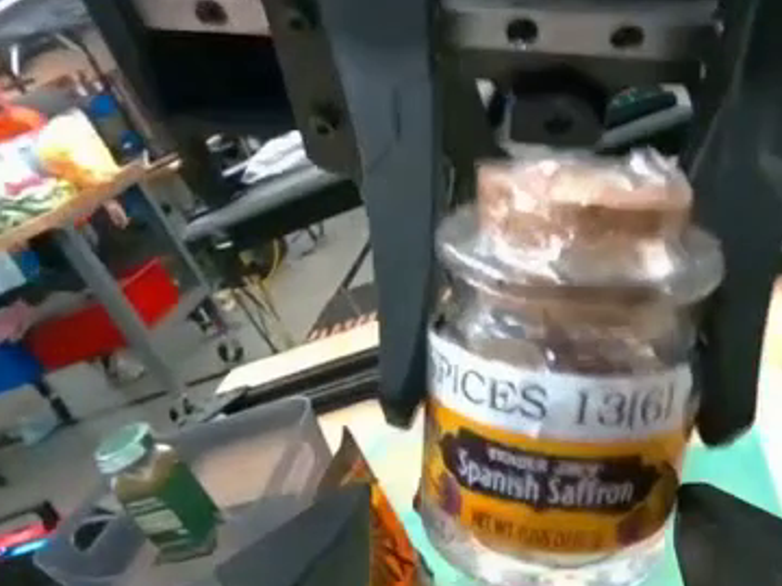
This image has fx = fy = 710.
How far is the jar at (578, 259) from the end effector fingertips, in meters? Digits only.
0.04

